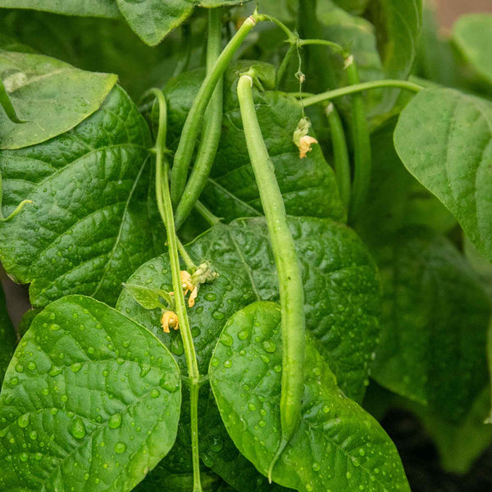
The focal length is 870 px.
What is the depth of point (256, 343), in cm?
31.2
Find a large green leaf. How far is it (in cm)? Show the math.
Pixel: (255, 281)
Edges: (184, 370), (363, 247)
Size in the image = sqrt((363 - 184)^2 + (370 - 247)^2) = 217 px
Real size ≈ 9.0 cm
Depth = focal length * real size / size in the image = 870 * 9.0 / 217 = 36.1 cm
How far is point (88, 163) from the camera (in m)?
0.350
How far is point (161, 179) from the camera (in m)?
0.358
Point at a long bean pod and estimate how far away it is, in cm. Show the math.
Pixel: (284, 269)
Edges: (248, 75), (271, 479)
Size in the image = sqrt((271 - 248)^2 + (479 - 75)^2) = 405 px
Real size ≈ 13.8 cm
Depth = focal length * real size / size in the image = 870 * 13.8 / 405 = 29.6 cm
